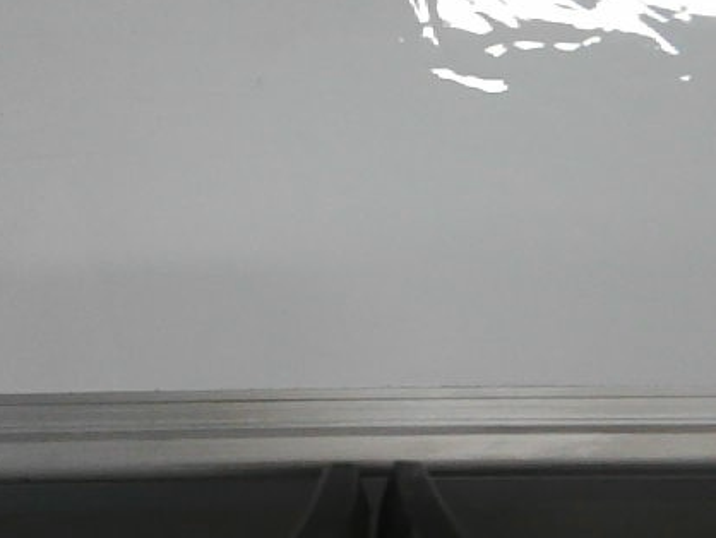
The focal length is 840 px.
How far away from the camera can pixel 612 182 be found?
8.00 inches

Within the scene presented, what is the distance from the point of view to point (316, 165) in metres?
0.202

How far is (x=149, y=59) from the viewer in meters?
0.205

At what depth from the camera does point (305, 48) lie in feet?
0.678

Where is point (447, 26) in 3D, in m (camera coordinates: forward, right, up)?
(0.208, 0.022, 0.059)

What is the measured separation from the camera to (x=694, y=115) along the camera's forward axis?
0.206 meters

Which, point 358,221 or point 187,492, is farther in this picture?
point 358,221

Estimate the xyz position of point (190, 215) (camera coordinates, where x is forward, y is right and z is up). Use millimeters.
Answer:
(200, -39, 13)

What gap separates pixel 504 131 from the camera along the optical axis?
20.5 centimetres

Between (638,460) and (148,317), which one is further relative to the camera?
(148,317)

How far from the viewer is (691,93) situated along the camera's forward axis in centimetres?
20.7

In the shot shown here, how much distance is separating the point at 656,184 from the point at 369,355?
3.18 inches

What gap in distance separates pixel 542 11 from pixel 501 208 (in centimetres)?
5.1

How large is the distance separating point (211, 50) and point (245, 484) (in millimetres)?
104

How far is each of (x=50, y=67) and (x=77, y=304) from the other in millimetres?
57

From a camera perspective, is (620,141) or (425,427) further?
(620,141)

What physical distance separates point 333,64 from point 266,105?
0.019 meters

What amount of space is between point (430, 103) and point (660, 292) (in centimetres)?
7.1

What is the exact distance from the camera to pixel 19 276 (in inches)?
7.70

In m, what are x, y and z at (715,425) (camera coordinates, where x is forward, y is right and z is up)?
(0.178, 0.076, -0.033)

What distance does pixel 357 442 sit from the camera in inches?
6.79
